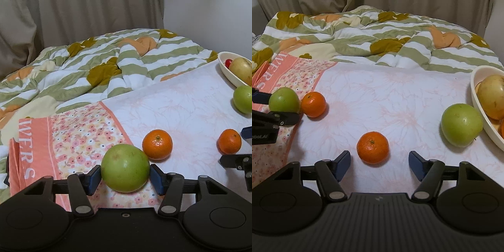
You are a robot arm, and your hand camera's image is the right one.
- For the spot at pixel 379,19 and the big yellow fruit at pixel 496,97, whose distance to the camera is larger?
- the spot at pixel 379,19
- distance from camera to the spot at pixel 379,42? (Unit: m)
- 0.585 m
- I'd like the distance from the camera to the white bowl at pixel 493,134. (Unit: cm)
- 14.7 cm
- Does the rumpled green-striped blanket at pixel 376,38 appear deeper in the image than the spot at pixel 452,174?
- yes
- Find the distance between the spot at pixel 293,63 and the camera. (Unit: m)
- 0.293 m
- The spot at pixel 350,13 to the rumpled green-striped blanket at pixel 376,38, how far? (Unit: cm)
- 50.3 cm
